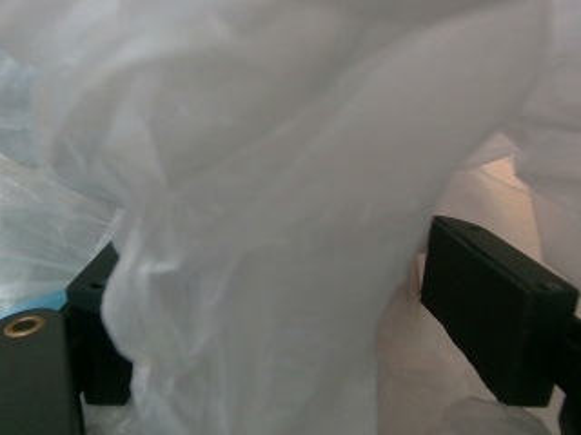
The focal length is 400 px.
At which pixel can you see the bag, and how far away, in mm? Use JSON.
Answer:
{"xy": [265, 182], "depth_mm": 80}

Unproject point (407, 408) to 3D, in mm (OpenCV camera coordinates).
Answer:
(28, 46, 97)

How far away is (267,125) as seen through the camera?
0.083 metres

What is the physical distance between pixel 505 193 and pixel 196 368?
0.130 metres

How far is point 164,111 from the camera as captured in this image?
8.1cm

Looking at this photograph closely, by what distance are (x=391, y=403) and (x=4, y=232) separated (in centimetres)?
11.4

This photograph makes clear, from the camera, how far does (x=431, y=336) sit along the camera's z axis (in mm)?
105

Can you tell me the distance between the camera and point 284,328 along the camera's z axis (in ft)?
0.247

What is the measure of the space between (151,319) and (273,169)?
1.46 inches

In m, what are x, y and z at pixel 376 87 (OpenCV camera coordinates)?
(0.018, -0.027, 0.084)

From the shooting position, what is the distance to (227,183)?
0.080 m

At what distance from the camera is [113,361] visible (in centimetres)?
6.7

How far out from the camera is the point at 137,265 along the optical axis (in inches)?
2.80

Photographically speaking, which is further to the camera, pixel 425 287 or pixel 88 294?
pixel 425 287

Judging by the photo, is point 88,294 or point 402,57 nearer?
point 88,294

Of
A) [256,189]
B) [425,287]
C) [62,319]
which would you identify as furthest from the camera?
[425,287]

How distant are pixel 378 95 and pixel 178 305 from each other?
5.9 cm

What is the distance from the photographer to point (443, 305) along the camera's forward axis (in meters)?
0.089
